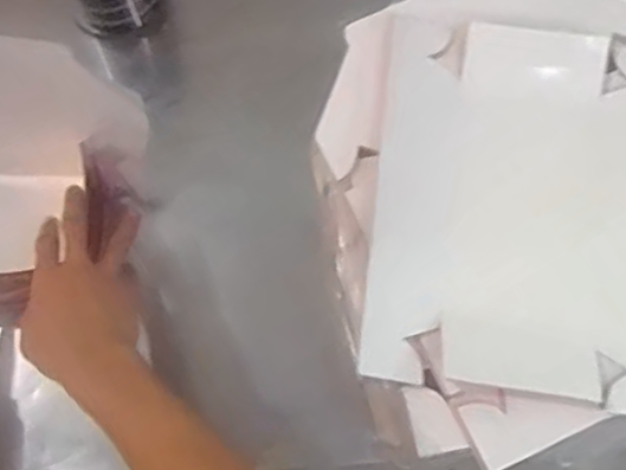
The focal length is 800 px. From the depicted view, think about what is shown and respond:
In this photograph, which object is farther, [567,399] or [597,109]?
[597,109]

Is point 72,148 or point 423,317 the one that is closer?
point 423,317

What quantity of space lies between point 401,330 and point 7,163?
0.37 m

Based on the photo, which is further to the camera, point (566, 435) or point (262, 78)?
point (262, 78)

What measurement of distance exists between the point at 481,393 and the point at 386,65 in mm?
261

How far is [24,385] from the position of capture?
2.341ft

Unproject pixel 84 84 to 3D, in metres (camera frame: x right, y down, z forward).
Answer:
(-0.182, -0.120, 0.627)

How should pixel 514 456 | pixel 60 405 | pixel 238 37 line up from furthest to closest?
pixel 238 37 → pixel 60 405 → pixel 514 456

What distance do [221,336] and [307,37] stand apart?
430 mm

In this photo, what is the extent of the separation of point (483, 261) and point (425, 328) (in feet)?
0.25

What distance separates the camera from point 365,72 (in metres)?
0.64

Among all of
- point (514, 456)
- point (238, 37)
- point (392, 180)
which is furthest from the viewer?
point (238, 37)

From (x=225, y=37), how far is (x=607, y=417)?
0.64 metres

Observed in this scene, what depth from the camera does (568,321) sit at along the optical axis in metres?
0.60

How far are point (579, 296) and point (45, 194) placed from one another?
0.46m

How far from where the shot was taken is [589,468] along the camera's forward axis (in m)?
1.50

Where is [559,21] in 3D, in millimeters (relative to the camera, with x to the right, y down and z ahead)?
(196, -171, 653)

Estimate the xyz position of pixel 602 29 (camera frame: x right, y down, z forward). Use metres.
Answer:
(0.232, -0.165, 0.658)

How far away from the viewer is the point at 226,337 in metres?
0.75

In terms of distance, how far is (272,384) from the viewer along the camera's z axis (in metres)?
0.74

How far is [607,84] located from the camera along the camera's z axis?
64.7 cm

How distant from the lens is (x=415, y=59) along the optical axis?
2.106 feet

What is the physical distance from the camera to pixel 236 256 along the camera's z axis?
0.78 metres
